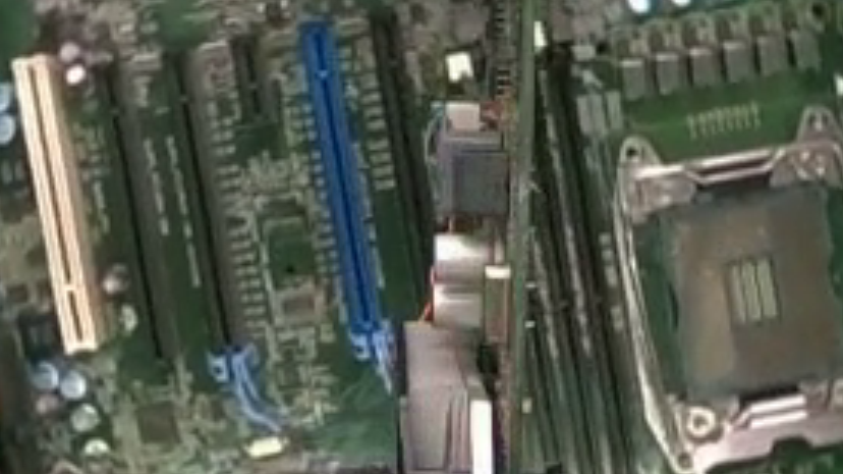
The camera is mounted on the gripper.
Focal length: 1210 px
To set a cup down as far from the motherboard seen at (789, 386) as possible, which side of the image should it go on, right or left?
left
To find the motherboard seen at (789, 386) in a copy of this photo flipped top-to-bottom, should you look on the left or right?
right
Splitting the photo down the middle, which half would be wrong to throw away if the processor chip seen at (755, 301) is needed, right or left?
right
